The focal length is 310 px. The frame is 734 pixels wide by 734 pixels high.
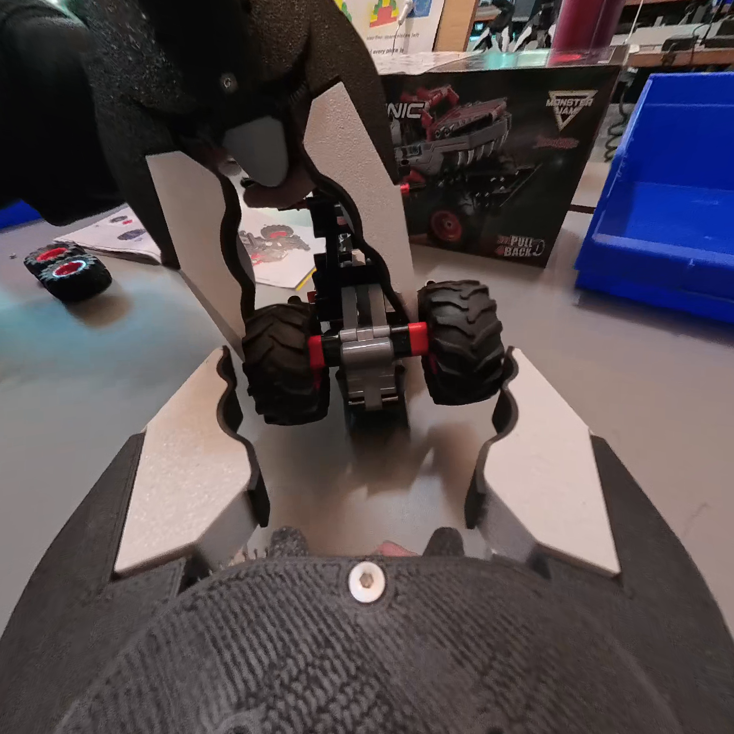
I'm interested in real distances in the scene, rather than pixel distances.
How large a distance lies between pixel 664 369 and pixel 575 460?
0.664 feet

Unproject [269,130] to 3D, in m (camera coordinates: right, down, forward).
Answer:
(-0.042, -0.101, 0.132)

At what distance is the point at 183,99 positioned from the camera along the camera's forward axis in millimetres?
109

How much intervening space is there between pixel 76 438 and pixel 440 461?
24.5 cm

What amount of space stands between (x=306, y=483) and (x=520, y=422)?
0.433 ft

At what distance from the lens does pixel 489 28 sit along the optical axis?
124.9 centimetres

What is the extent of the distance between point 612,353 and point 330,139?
0.752 ft

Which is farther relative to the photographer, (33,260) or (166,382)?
(33,260)

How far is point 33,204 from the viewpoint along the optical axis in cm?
20.3

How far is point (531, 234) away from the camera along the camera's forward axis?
0.278 meters

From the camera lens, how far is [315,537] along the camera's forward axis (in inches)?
6.28

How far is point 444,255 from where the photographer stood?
12.80 inches

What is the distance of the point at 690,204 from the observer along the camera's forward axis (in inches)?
13.51

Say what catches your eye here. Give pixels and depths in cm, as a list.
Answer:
- grey worktop [615,397]: 19.7 cm

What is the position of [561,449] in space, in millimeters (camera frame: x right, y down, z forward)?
(49, 21, 78)

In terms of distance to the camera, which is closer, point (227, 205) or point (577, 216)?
point (227, 205)

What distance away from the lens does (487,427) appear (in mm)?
191

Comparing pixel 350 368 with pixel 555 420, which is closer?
pixel 555 420
